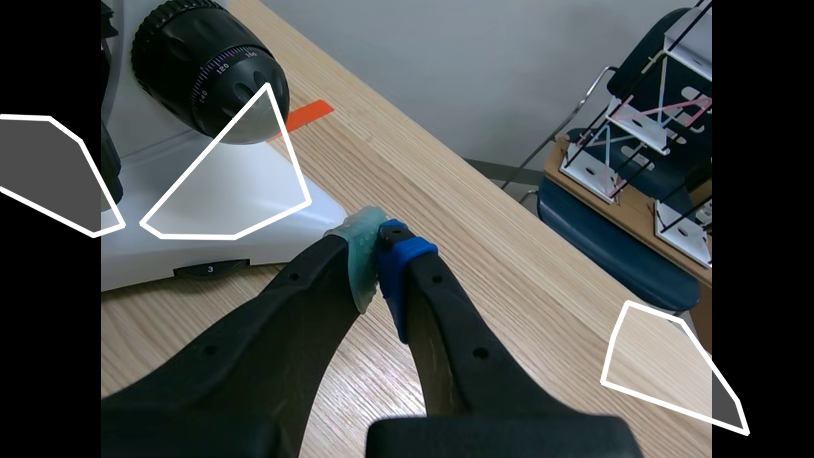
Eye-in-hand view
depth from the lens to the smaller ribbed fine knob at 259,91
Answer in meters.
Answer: 0.165
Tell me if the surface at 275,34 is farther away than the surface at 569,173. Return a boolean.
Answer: False
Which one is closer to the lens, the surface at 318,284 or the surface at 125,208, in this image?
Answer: surface at 318,284
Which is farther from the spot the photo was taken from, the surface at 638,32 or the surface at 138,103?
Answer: surface at 638,32
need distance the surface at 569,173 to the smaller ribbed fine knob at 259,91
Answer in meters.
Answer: 0.911
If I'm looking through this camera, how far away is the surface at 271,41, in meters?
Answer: 0.420
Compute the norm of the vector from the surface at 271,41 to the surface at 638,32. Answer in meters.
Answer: 0.982
